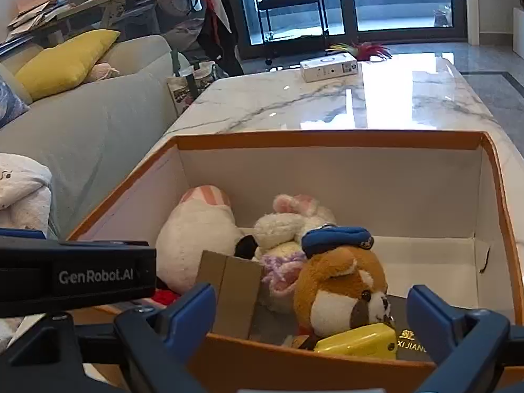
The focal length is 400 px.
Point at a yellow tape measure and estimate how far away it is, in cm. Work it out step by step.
Pixel: (359, 340)
Edge pixels: (323, 338), (396, 341)
Size in the image = √((396 − 323)² + (341 − 338)²) = 73 px
True size ≈ 4.0 cm
Distance from the camera = focal length × true size / size in the image = 400 × 4.0 / 73 = 21.9 cm
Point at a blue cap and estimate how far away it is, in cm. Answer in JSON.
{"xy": [339, 239], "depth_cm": 25.0}
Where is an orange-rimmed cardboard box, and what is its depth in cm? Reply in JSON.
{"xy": [330, 140], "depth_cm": 34.6}
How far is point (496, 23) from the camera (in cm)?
240.2
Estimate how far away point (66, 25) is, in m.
1.62
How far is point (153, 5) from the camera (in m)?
1.84
